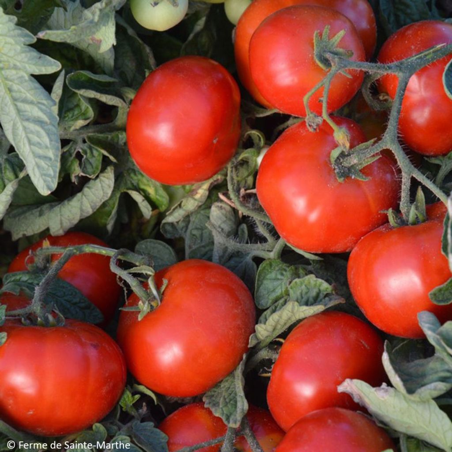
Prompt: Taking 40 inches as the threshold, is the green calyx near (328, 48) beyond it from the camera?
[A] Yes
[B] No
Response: B

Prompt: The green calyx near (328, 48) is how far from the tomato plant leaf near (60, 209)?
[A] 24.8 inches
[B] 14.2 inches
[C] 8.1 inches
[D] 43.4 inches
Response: C

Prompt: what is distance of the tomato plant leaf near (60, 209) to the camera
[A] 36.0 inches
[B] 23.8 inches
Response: B

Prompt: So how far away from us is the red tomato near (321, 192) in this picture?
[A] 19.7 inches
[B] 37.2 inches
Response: A

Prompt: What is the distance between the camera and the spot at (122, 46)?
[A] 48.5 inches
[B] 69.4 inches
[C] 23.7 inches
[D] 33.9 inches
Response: C

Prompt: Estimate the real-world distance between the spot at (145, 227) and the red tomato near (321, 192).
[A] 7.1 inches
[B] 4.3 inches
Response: A

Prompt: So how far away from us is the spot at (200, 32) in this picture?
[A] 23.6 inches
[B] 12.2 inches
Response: A

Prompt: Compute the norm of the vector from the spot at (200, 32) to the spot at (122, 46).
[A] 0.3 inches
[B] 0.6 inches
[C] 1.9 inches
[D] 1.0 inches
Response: C

